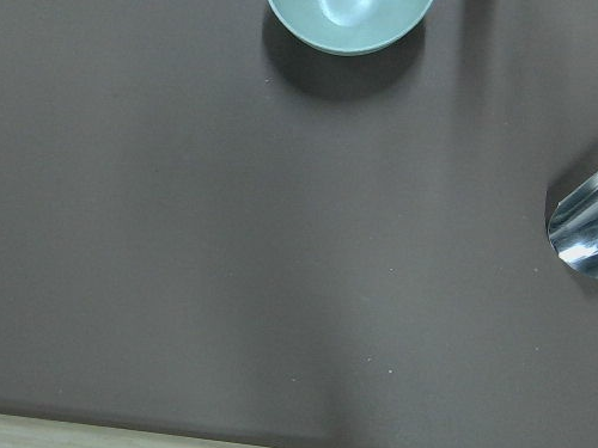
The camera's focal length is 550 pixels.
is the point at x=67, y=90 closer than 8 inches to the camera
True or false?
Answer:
false
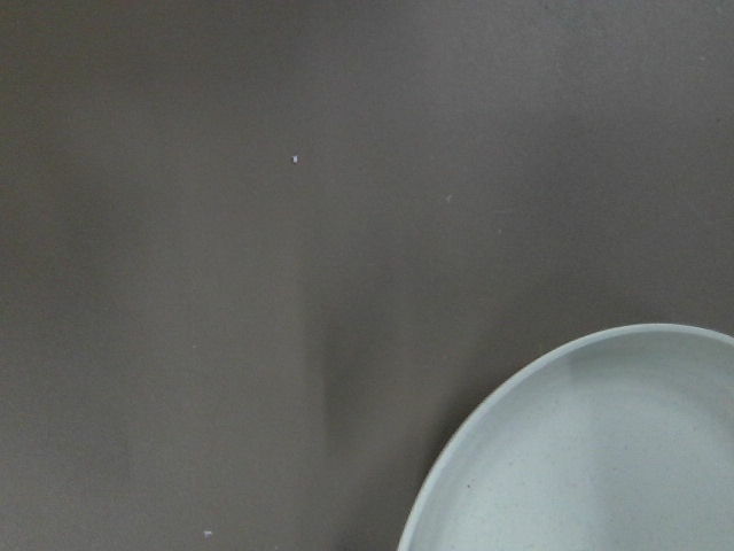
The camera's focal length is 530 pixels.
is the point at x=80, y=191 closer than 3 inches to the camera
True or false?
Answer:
false
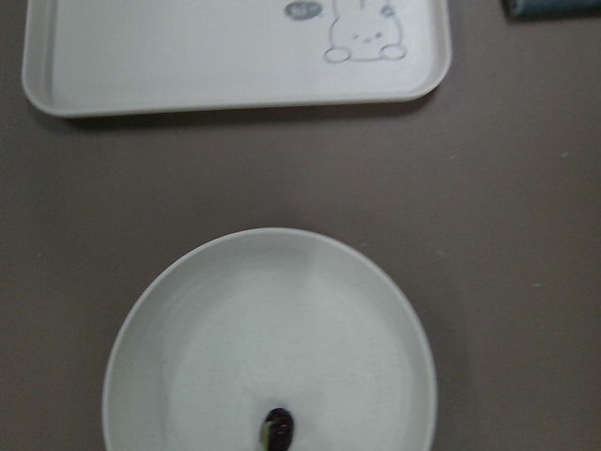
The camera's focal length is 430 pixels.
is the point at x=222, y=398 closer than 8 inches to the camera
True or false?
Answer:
false
